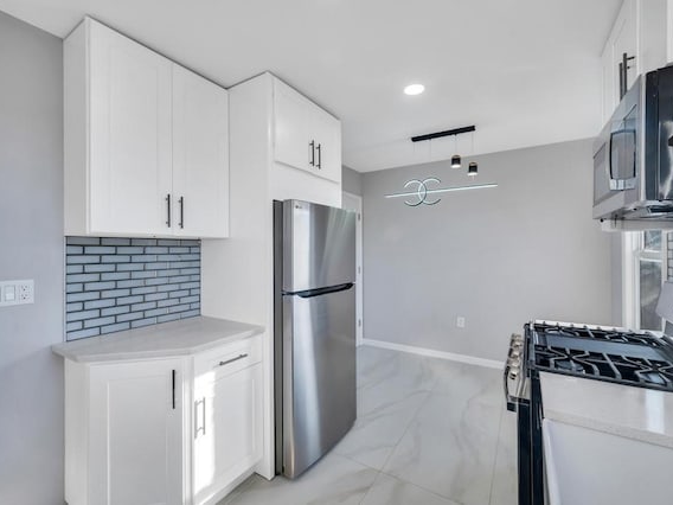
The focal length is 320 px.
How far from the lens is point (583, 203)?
10.5 ft

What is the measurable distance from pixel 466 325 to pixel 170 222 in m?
3.27

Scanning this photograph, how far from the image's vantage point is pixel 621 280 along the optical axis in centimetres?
263

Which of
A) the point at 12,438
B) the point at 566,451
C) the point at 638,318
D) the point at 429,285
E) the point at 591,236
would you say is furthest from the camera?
the point at 429,285

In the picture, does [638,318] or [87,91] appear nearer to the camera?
[87,91]

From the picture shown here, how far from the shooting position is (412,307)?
409 cm

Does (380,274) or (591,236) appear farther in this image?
(380,274)

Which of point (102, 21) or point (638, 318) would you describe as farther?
point (638, 318)

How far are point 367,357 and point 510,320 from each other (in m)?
1.66

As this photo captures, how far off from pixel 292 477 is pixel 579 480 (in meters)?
1.53

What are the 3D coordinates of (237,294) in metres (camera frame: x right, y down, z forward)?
(-0.63, 0.27, 2.06)

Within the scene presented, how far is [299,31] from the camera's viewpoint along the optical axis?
1612mm

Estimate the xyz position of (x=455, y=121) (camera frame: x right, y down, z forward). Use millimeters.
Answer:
(1005, -1105, 2745)

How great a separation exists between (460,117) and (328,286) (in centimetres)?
178

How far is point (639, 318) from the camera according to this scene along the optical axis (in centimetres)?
239

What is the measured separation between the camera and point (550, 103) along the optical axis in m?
2.42

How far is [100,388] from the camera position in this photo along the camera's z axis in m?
1.41

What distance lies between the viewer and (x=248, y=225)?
2006mm

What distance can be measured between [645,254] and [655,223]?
1.01 meters

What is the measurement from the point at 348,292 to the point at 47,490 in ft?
6.16

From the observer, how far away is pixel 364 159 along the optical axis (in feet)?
12.6

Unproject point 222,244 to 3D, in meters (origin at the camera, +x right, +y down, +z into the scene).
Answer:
(-0.75, -0.05, 2.14)

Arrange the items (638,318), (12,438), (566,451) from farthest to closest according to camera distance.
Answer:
(638,318) > (12,438) > (566,451)
